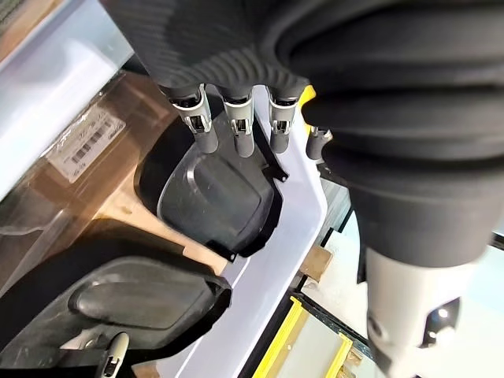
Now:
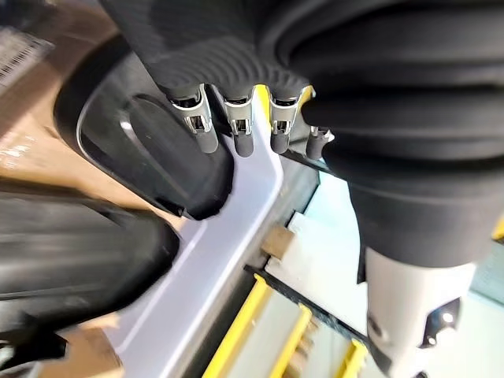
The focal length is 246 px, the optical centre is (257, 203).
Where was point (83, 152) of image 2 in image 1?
[158, 215]
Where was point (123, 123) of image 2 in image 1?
[188, 183]
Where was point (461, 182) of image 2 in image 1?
on the gripper
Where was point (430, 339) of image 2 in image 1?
on the gripper
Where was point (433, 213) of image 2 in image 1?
on the gripper
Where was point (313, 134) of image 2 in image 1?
on the gripper
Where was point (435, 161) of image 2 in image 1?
on the gripper
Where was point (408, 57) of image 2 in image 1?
on the gripper
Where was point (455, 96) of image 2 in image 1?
on the gripper
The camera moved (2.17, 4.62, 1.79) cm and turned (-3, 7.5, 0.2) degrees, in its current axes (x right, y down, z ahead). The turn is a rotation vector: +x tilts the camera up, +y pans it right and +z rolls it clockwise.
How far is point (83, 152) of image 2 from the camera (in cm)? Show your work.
Same point in image 1: (158, 215)
Lens distortion: small
With the camera's turn undone = (158, 215) rotated by (3, -7.5, -0.2) degrees = (118, 203)
Disparity in y = 203 - 152 = 51 px
Pixels from centre = 203 - 203 = 0 px
Depth = (focal length * move down - pixels from centre * move ahead) / disparity = (246 * 4.62 - 0 * 1.79) / 51 = (1136.52 - 0) / 51 = 1136.52 / 51 = 22.3 cm
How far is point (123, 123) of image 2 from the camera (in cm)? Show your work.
Same point in image 1: (188, 183)
Lens distortion: small
With the camera's turn undone = (188, 183) rotated by (3, -7.5, -0.2) degrees = (151, 169)
Disparity in y = 169 - 123 = 46 px
Pixels from centre = 169 - 203 = -34 px
Depth = (focal length * move down - pixels from centre * move ahead) / disparity = (246 * 4.62 - (-34) * 1.79) / 46 = (1136.52 - (-60.86)) / 46 = 1197.38 / 46 = 26.0 cm
